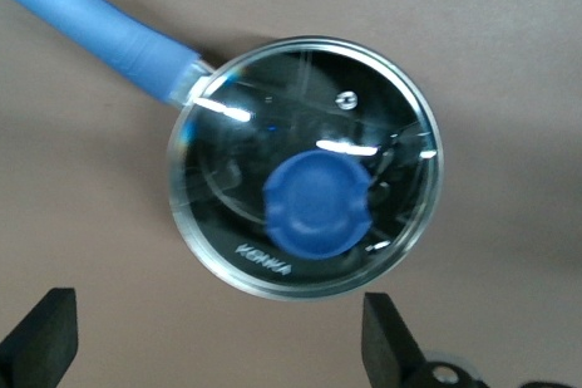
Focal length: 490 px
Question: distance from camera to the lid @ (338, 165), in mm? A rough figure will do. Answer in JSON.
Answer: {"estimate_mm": 254}

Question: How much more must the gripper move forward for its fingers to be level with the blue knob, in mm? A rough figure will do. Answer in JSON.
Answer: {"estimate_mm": 94}

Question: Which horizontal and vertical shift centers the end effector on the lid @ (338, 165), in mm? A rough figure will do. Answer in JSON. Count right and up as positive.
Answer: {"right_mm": 55, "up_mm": 39}

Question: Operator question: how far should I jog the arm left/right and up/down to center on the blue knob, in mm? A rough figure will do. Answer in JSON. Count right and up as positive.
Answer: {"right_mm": 44, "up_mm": 24}

